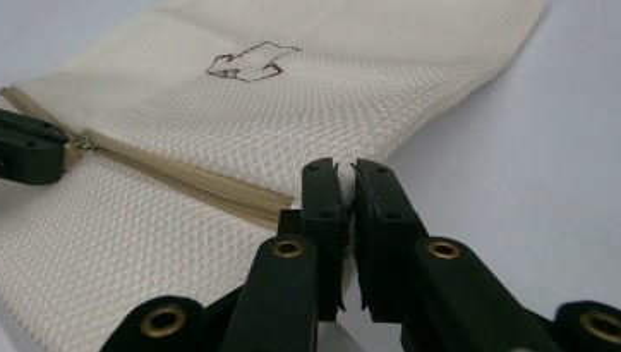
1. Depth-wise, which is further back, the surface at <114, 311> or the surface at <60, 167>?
The surface at <60, 167>
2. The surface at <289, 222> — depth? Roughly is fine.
Approximately 9 centimeters
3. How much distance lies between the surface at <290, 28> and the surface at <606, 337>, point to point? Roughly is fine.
Approximately 28 centimeters
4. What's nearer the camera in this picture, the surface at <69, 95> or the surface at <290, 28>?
The surface at <69, 95>
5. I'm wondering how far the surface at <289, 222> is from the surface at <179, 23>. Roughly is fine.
Approximately 29 centimeters
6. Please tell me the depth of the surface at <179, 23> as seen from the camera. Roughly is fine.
Approximately 31 centimeters
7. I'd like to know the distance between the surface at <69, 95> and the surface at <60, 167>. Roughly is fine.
Approximately 9 centimeters
